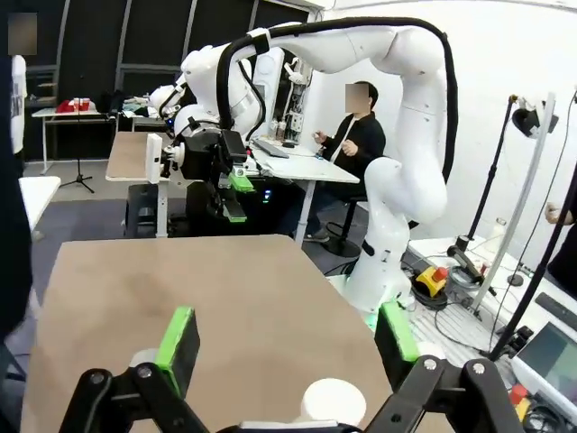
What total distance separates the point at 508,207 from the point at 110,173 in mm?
2797

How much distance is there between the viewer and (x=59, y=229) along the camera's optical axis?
2202mm

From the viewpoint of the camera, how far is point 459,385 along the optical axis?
0.288 ft

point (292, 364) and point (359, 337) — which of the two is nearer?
point (292, 364)

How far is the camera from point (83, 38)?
2.96 m

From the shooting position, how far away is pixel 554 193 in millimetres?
1830

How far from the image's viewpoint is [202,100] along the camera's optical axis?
0.56 metres

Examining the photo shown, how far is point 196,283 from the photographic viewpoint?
627 mm

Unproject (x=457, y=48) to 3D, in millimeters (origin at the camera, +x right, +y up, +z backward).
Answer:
(1609, 1642, -2475)

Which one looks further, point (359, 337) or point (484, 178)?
point (484, 178)

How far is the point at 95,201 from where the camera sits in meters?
2.76

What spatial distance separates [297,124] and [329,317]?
4499 mm

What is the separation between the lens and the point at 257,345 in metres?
0.50

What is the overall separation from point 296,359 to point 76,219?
8.729ft

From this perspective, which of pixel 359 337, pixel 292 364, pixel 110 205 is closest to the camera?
pixel 292 364

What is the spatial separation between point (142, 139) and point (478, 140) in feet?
8.91

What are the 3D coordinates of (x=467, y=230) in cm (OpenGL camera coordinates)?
(160.1, -7.2, -259.5)

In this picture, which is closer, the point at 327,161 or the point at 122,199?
the point at 327,161

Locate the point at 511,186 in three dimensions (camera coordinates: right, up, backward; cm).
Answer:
(182.3, 29.3, -220.1)

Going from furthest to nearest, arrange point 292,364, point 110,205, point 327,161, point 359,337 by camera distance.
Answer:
point 110,205
point 327,161
point 359,337
point 292,364

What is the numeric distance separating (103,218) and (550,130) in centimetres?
296.6

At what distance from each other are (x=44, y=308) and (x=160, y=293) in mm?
228

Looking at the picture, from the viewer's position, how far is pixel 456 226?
268.9 cm
